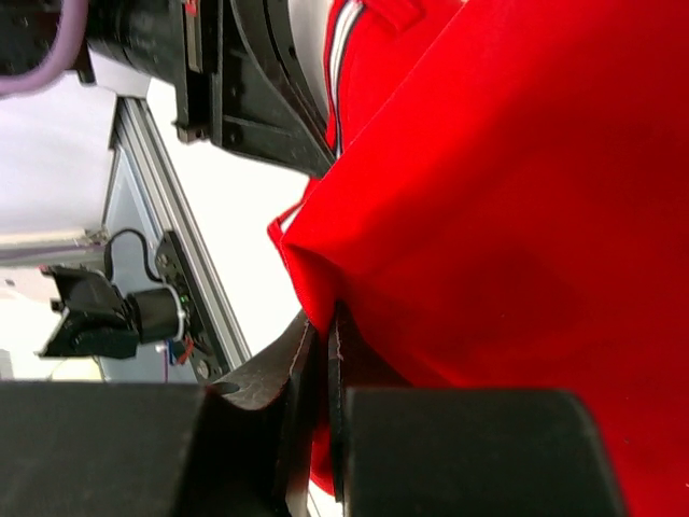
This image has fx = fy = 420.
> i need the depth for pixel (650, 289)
~12.8 centimetres.
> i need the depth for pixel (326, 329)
~11.8 centimetres.
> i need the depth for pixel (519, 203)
~13.9 centimetres.
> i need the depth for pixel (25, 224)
~67.4 centimetres.
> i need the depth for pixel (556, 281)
~14.2 centimetres.
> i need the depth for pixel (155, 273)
~56.1 centimetres.
